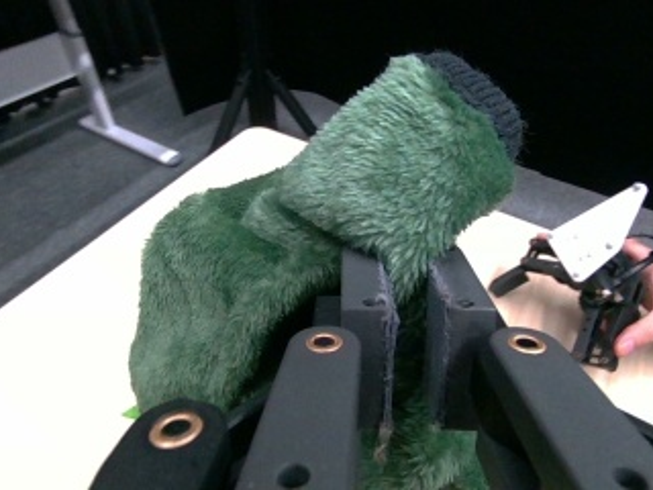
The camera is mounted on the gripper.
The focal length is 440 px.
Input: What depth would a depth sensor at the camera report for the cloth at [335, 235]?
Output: 9.9 centimetres.
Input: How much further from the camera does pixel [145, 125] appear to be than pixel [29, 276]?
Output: 58.0 centimetres.
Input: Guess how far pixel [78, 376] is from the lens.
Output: 40.7 centimetres.
